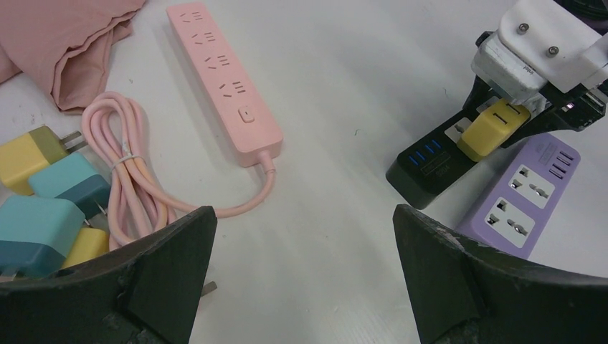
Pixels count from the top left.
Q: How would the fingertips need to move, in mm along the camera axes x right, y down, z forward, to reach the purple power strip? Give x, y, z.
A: (165, 17, 103)
